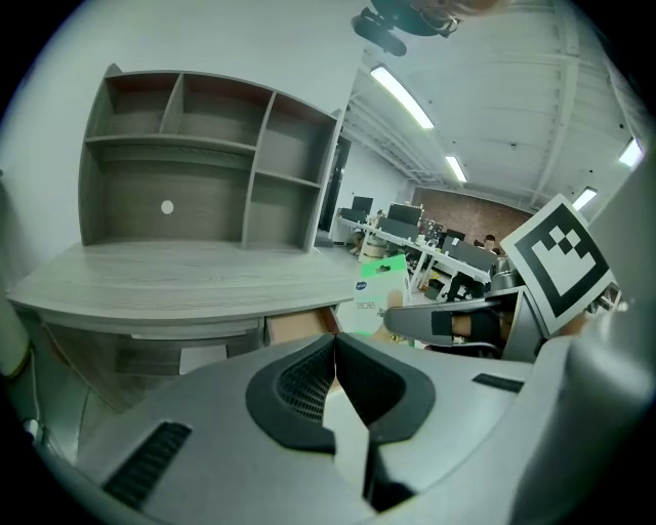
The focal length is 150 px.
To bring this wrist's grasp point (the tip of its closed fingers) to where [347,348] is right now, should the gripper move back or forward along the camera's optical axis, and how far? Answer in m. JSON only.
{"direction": "back", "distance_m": 0.021}

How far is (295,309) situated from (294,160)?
555 mm

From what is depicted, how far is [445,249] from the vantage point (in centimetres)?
163.7

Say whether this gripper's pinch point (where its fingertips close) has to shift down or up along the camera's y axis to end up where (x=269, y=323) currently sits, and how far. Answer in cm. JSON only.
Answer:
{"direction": "down", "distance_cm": 8.9}

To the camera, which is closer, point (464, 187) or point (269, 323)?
point (269, 323)

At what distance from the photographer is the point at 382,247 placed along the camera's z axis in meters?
2.769

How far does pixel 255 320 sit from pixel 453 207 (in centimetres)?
462.7

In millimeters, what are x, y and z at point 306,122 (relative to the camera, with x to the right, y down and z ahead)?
(-86, -545, 485)

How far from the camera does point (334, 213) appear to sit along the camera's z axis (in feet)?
10.705

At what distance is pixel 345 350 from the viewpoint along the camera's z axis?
91mm

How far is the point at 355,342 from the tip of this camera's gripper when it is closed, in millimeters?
23

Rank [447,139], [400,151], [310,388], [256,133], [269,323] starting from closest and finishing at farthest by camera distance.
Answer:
[310,388] → [269,323] → [256,133] → [447,139] → [400,151]

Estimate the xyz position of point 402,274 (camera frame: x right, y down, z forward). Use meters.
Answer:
(0.084, 0.015, 0.166)

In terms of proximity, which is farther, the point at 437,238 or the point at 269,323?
the point at 437,238

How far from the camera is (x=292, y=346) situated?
0.281 ft

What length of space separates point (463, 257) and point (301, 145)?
6.438 ft

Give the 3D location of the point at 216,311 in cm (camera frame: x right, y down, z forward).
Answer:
(-18.6, 8.4, 21.7)

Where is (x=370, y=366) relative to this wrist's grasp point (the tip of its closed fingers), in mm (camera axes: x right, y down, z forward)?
(14, 3, -38)

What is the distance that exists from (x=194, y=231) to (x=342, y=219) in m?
2.888

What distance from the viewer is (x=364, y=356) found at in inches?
3.00

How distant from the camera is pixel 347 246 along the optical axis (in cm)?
369.5

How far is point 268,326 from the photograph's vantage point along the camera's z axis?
0.316 meters

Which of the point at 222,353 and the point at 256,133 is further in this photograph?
the point at 222,353

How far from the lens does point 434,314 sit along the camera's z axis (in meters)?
0.109

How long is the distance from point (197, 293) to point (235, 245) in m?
0.310

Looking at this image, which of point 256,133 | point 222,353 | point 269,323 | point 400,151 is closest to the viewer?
point 269,323

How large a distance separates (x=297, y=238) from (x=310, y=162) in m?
0.329
